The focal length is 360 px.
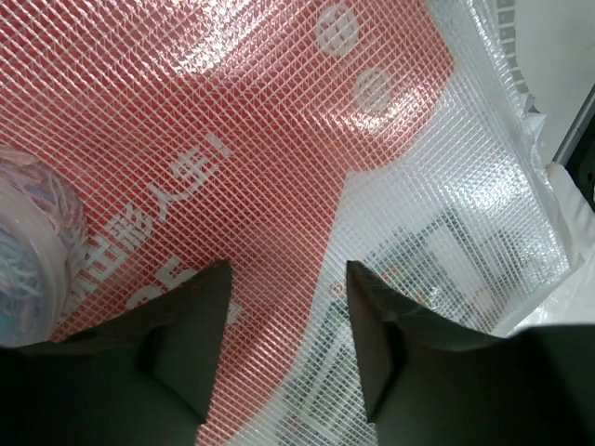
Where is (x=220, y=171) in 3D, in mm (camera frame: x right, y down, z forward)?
(-31, -22, 141)

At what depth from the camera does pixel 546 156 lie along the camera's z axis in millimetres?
247

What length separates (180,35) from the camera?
126 millimetres

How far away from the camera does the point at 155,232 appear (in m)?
0.138

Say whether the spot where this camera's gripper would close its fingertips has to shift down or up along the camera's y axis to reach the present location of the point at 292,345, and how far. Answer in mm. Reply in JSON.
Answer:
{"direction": "down", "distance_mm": 40}

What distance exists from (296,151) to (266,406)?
123 millimetres

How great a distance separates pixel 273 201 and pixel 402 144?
68mm

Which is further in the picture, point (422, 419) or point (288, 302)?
point (288, 302)

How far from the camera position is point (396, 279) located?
18.9cm

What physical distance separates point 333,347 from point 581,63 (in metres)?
0.256

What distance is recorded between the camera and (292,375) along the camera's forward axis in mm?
178

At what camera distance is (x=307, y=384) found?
183mm

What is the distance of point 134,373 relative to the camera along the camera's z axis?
0.067 metres

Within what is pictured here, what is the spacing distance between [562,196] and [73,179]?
29.9cm

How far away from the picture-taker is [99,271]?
0.435ft

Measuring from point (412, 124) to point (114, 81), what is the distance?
12.6 centimetres

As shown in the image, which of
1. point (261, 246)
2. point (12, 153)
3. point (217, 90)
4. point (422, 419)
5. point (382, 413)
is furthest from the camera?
point (261, 246)

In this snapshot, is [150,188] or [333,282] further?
[333,282]

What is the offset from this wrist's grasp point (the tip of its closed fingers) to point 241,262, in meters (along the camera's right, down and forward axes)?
(-0.019, -0.002, 0.005)

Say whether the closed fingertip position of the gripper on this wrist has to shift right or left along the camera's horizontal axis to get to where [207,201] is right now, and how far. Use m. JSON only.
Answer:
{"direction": "left", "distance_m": 0.030}

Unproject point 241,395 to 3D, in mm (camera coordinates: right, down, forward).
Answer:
(-27, 78, 169)

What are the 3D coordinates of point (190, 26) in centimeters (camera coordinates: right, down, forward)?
(-3.9, -7.1, 12.6)

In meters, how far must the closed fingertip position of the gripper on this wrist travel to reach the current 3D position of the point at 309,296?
0.029

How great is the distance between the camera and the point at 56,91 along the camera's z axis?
11.5 centimetres

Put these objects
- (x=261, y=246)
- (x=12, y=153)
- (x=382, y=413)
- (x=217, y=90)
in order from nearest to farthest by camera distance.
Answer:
(x=382, y=413) → (x=12, y=153) → (x=217, y=90) → (x=261, y=246)

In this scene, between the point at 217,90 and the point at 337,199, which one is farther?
the point at 337,199

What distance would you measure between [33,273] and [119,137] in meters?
0.057
